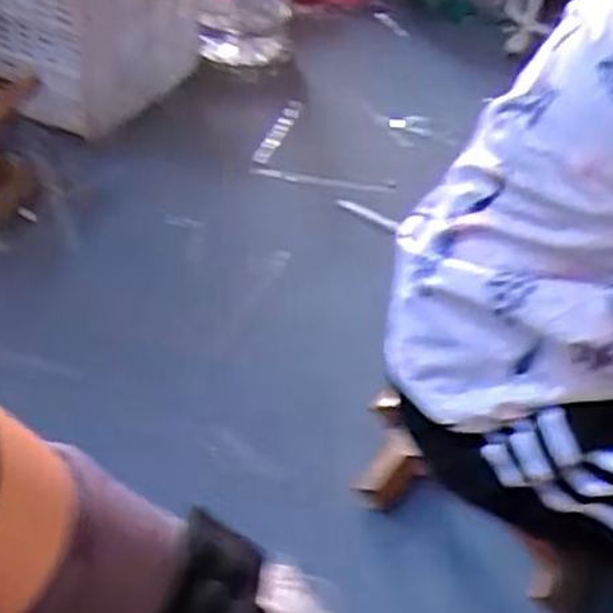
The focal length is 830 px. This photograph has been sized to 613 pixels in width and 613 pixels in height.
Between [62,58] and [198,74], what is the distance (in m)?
0.369

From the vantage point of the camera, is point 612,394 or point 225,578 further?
point 612,394

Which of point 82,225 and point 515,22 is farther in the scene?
point 515,22

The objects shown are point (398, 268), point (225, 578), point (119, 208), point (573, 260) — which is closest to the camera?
point (225, 578)

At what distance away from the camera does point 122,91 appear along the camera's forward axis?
1.520 m

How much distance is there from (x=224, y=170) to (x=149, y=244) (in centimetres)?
20.6

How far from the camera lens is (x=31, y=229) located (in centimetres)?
131.0

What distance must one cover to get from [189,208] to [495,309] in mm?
857

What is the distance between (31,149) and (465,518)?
958mm

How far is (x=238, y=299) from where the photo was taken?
1334 millimetres

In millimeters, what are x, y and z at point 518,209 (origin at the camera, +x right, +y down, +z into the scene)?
(165, -76, 643)

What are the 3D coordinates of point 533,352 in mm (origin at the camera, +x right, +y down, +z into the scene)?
(176, 36, 645)

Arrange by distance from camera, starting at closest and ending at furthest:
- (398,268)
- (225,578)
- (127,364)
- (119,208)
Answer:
(225,578), (398,268), (127,364), (119,208)

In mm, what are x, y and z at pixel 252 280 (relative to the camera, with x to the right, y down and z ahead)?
(-89, -43, 1352)

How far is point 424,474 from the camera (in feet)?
3.152

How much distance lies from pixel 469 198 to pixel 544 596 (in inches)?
17.94

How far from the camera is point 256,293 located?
1344mm

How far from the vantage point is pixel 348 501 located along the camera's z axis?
97.1 cm

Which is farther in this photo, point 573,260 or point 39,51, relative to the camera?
point 39,51

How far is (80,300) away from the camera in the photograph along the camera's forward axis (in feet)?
4.376

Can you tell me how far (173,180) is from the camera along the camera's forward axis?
1.454 metres

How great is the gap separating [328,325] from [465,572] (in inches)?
18.67

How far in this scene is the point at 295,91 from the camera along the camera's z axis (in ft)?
5.370
